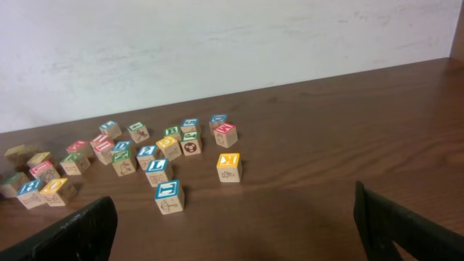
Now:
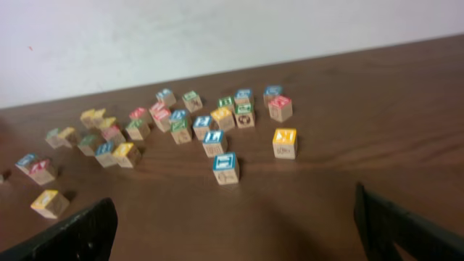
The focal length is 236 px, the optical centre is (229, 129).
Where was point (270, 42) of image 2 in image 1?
[216, 75]
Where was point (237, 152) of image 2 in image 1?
[182, 179]
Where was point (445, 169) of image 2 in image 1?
[369, 179]
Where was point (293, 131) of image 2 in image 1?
[237, 155]
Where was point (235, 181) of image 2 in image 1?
[180, 209]
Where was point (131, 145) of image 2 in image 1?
[65, 180]
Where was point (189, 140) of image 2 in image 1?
[133, 171]
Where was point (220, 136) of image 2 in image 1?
[164, 164]
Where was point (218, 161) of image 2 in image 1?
[161, 189]
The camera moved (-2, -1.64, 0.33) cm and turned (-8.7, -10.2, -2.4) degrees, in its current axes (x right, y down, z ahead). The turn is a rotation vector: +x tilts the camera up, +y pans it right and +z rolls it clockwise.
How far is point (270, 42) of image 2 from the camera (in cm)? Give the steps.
Same point in image 1: (216, 75)
Lens distortion: small
With the camera's turn undone = (216, 75) rotated by (8.7, 10.2, 2.4) degrees = (262, 35)
Disparity in x = 262 - 270 = -8 px, too small to triangulate
Depth by eye ≈ 56.3 cm
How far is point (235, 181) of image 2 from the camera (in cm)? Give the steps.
Same point in image 1: (180, 209)
Lens distortion: small
With the camera's turn undone = (180, 209) rotated by (8.7, 10.2, 2.4) degrees = (221, 168)
Disparity in x = 221 - 235 = -14 px
Pixels from centre = 221 - 229 = -8 px
Depth = (focal length × move right - pixels from centre × move ahead) / disparity = (236 × (-2) - (-8) × 0.33) / (-14) = (-472 - (-2.64)) / (-14) = -469.36 / (-14) = 33.5 cm
